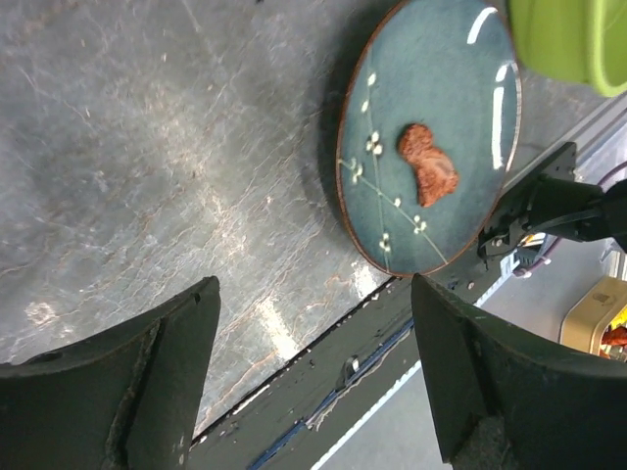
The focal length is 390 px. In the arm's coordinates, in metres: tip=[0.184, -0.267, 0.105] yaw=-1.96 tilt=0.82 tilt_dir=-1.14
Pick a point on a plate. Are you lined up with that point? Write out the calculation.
Plate: pixel (436, 68)
Going straight down, the gripper lands at: (214, 228)
Gap right in the picture ≈ 0.180 m
Gap up in the picture ≈ 0.099 m
Picture right, in the arm's axes = (cos(yaw), sin(yaw)) = (cos(-1.96), sin(-1.96)) = (-0.379, -0.925)
Picture up, in the arm's axes = (-sin(yaw), cos(yaw)) = (0.925, -0.379)
Move = gap right · picture right + gap up · picture up = 0.180 · (-0.379, -0.925) + 0.099 · (0.925, -0.379) = (0.023, -0.204) m
New position = tip + move = (0.184, -0.267) + (0.023, -0.204) = (0.207, -0.471) m
Length of the move = √(0.023² + (-0.204)²) = 0.205 m
Lined up (within 0.02 m)? 0.205 ≥ 0.02, so no
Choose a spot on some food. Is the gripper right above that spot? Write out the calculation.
Food: pixel (436, 175)
Going straight down, the gripper lands at: (214, 228)
Gap right in the picture ≈ 0.181 m
Gap up in the picture ≈ 0.017 m
Picture right, in the arm's axes = (cos(yaw), sin(yaw)) = (cos(-1.96), sin(-1.96)) = (-0.379, -0.925)
Picture up, in the arm's axes = (-sin(yaw), cos(yaw)) = (0.925, -0.379)
Move = gap right · picture right + gap up · picture up = 0.181 · (-0.379, -0.925) + 0.017 · (0.925, -0.379) = (-0.053, -0.174) m
New position = tip + move = (0.184, -0.267) + (-0.053, -0.174) = (0.131, -0.441) m
Length of the move = √((-0.053)² + (-0.174)²) = 0.182 m
Lined up (within 0.02 m)? 0.182 ≥ 0.02, so no
